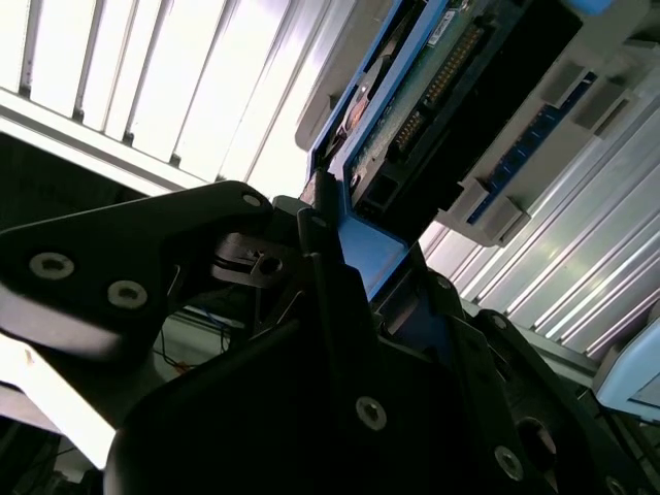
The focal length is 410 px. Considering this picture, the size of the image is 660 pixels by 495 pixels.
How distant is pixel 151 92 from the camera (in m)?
0.311

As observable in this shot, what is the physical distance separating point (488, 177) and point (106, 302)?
0.323 meters

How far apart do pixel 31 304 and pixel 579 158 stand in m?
0.382

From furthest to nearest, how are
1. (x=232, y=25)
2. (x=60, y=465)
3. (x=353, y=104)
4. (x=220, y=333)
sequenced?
(x=60, y=465) > (x=220, y=333) > (x=232, y=25) > (x=353, y=104)

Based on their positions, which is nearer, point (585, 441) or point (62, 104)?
point (585, 441)

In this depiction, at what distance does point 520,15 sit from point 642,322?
1.516 ft

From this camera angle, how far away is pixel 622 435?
1.508m

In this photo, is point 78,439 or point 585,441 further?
point 585,441

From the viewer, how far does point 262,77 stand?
12.05 inches

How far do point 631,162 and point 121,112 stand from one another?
42.0 centimetres

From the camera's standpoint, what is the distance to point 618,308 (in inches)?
16.60

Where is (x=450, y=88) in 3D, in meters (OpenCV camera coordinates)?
(0.033, -0.042, 0.109)

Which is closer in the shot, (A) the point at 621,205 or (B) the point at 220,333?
(A) the point at 621,205

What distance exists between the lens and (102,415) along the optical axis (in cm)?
6.1

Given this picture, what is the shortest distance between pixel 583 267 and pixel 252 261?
0.394 meters

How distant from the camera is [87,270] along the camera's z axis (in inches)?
2.72

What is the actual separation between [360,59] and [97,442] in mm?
288

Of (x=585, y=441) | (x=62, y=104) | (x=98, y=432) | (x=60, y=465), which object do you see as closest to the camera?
(x=98, y=432)

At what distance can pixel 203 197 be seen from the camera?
10.1cm

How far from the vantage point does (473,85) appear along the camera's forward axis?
0.107 meters

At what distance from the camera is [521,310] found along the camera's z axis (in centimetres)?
42.3

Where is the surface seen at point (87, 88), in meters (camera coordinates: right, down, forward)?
(-0.185, -0.120, 0.310)

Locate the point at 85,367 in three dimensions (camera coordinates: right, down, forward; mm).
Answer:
(-40, 20, 66)
